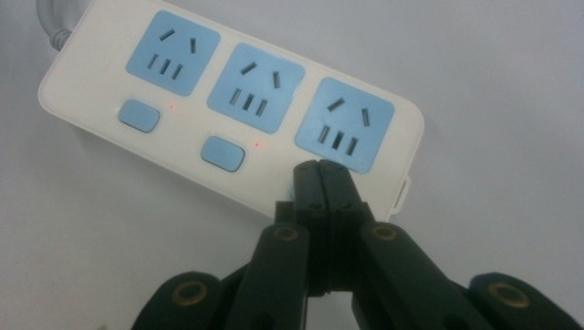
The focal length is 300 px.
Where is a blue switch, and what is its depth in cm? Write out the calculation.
Pixel: (222, 153)
Endpoints: (203, 144), (240, 163)
Apparent span = √((240 − 203)² + (163 − 144)²) = 42 px
Actual span ≈ 1.8 cm
Distance = focal length × actual span ÷ apparent span = 300 × 1.8 ÷ 42 = 12.9 cm
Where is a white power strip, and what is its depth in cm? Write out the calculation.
Pixel: (227, 109)
Endpoints: (65, 45), (406, 185)
Apparent span = √((406 − 65)² + (185 − 45)²) = 369 px
Actual span ≈ 16.8 cm
Distance = focal length × actual span ÷ apparent span = 300 × 16.8 ÷ 369 = 13.7 cm
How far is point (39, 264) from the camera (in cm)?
15.3
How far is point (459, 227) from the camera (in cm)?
15.0
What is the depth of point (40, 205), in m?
0.157
